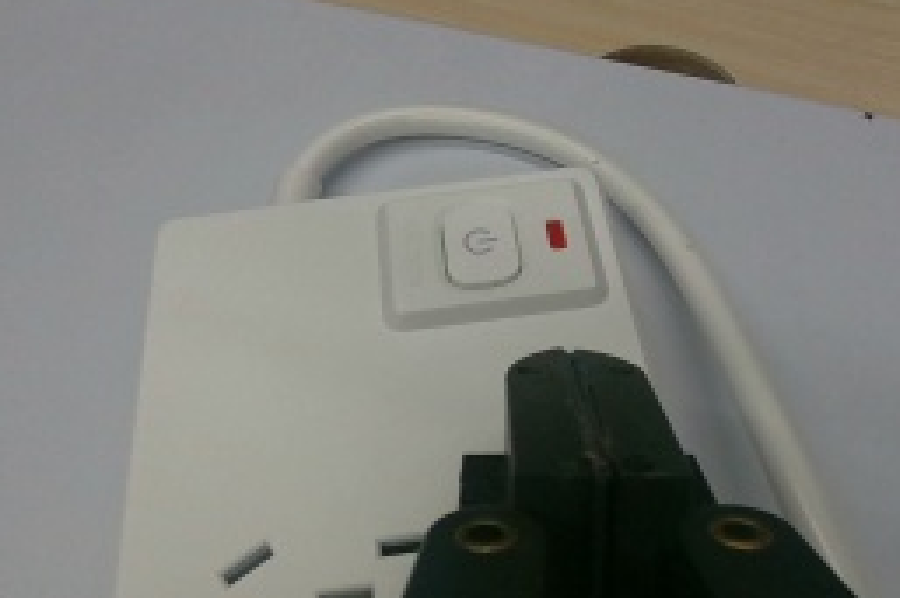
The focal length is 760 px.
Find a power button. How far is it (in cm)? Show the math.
Location: (481, 239)
Edge pixels: (447, 249), (516, 238)
Apparent span = √((516 - 447)² + (249 - 238)²) = 70 px
True span ≈ 1.2 cm
Distance from the camera = focal length · true span / apparent span = 760 · 1.2 / 70 = 13.0 cm
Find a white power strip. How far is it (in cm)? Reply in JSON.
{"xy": [348, 309], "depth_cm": 13.2}
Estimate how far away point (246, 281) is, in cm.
13.7
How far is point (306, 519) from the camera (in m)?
0.11
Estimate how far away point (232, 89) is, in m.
0.20
